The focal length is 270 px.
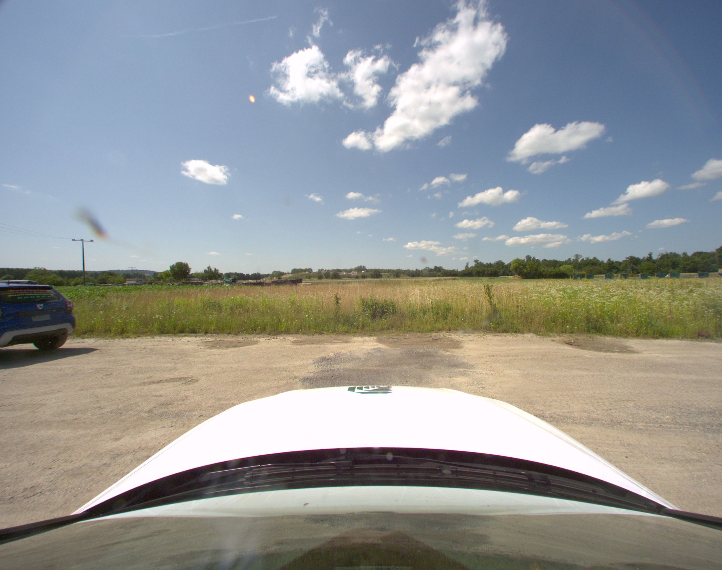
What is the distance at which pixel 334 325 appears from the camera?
847cm

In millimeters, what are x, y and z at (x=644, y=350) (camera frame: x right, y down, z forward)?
(5845, 1398, 5670)

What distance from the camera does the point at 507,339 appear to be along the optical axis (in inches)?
267

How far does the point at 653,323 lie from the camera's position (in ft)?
23.4

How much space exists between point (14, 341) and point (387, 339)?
7.87m

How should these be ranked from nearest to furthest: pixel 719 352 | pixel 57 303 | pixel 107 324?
pixel 719 352 < pixel 57 303 < pixel 107 324

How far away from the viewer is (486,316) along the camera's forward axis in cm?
828

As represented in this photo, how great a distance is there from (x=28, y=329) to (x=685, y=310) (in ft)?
52.8

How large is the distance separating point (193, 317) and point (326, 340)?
16.8 feet

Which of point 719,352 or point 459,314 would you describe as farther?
point 459,314

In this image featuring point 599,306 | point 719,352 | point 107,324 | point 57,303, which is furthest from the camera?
point 107,324

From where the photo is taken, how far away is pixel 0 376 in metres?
4.57

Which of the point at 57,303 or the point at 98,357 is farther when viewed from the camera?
the point at 57,303

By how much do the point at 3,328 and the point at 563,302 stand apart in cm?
1486

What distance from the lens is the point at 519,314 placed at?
814 cm

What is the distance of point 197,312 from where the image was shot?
372 inches

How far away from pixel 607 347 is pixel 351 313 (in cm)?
681

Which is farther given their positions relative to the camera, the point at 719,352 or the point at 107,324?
the point at 107,324

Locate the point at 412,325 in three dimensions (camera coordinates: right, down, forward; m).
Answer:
(1.41, 1.27, 8.19)

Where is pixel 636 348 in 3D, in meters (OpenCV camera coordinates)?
(5.82, 1.39, 5.81)

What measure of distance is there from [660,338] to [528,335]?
3.13m

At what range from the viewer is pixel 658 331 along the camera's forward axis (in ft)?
22.9

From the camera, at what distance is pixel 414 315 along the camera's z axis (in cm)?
885
